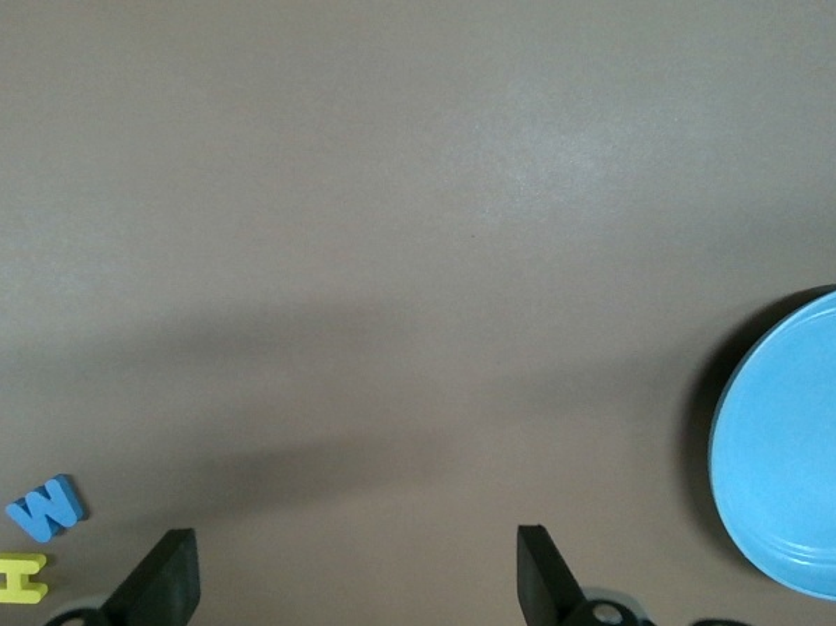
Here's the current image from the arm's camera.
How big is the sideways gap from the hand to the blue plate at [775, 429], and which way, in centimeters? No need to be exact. Just about 25 cm to the right.
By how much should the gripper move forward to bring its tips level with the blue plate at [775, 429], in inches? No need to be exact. The blue plate at [775, 429]: 6 in.
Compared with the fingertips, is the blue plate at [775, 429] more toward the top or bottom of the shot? The blue plate at [775, 429] is closer to the top edge than the fingertips.
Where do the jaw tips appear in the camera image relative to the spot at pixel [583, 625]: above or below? In the camera image, the jaw tips are above the spot at pixel [583, 625].
